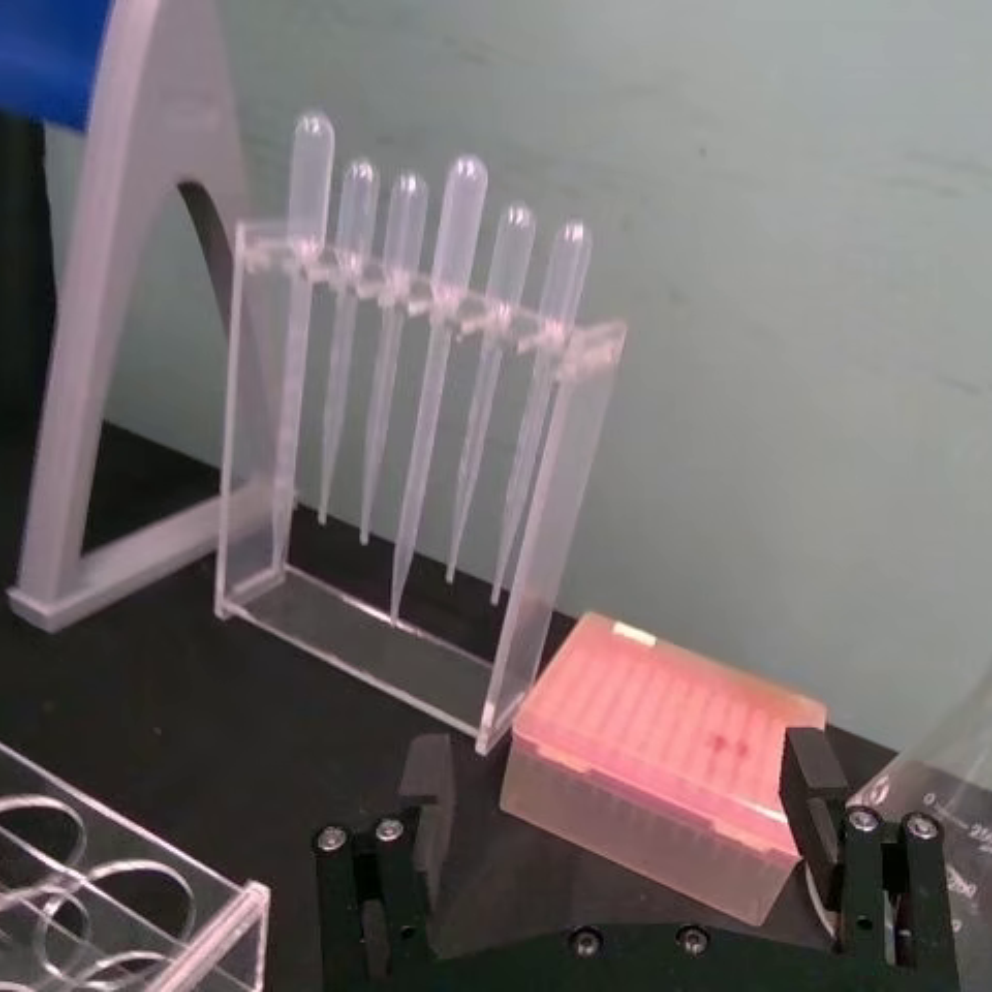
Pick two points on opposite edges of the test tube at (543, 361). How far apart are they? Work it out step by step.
True size ≈ 13.2 cm
Edge pixels: (500, 536), (578, 221)
Size in pixels = √((578 - 500)² + (536 - 221)²) = 325 px
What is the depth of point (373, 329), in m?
0.780
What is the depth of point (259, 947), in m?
0.212
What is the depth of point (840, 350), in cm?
64.4
